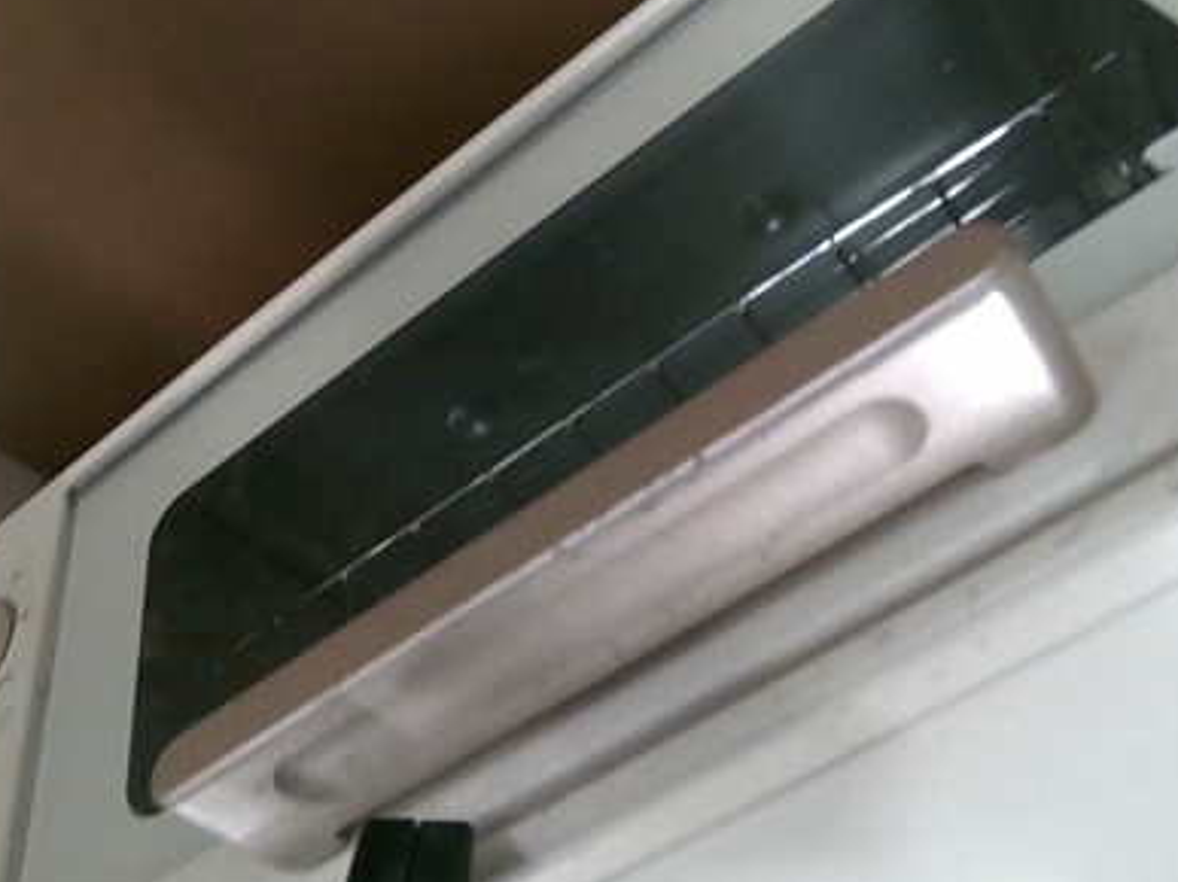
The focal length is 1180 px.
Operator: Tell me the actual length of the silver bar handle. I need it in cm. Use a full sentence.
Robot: The length of the silver bar handle is about 13.2 cm.
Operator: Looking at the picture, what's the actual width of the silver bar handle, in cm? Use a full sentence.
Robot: The silver bar handle measures 2.6 cm across.
